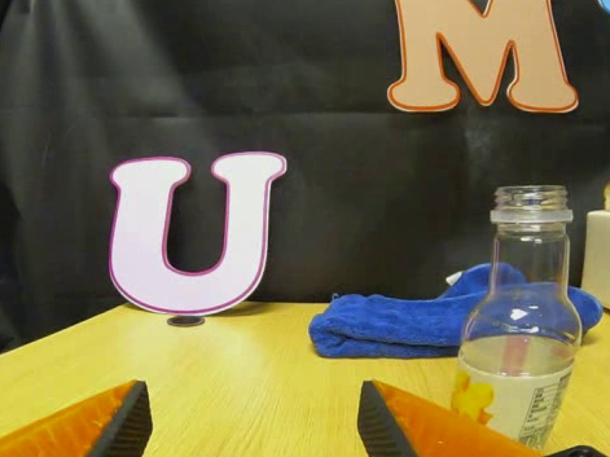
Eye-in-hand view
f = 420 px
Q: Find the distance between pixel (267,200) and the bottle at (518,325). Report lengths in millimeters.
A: Roughly 594 millimeters.
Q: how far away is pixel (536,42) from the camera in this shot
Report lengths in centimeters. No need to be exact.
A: 62 centimeters or so.
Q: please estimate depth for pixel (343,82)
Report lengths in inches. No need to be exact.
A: I'd estimate 27 inches.
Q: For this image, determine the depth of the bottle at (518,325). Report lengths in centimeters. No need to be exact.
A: Roughly 17 centimeters.
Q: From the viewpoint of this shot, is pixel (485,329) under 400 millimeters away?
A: Yes.
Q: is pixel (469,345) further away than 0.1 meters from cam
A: Yes.
